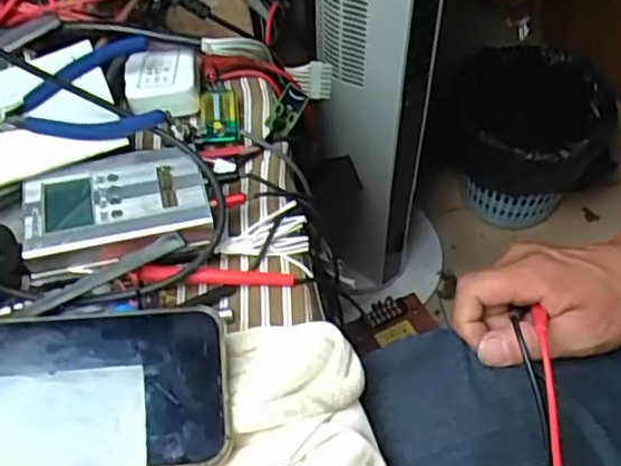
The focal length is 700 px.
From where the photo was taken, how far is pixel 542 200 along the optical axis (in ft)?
3.748

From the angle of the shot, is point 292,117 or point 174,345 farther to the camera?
point 292,117

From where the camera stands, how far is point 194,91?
1.513ft

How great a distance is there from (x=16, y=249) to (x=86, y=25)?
0.155m

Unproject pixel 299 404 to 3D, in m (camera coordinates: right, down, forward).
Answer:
(-0.005, 0.085, 0.348)

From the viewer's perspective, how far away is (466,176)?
1.121 meters

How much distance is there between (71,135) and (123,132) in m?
0.029

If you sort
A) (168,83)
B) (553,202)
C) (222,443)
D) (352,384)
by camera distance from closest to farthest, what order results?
(222,443) → (352,384) → (168,83) → (553,202)

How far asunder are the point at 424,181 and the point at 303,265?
76.6 centimetres

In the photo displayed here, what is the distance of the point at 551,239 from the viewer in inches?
49.19

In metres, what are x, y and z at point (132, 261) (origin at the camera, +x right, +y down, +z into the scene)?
(-0.096, 0.015, 0.381)

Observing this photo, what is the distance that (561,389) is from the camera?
39.9 cm

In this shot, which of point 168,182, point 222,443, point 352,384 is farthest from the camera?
point 168,182

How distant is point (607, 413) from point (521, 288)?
8.8 centimetres

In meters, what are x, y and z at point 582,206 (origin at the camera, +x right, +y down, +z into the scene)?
(0.486, -0.047, 1.228)

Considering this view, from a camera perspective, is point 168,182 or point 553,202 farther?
point 553,202

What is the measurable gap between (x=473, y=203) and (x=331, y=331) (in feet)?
2.831

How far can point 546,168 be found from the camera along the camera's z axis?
1.033 m

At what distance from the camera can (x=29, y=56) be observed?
459 mm

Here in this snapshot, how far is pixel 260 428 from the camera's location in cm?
34.1

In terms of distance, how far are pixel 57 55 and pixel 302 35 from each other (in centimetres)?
72.2

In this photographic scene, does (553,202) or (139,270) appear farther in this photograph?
(553,202)

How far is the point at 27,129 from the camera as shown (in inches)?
16.29
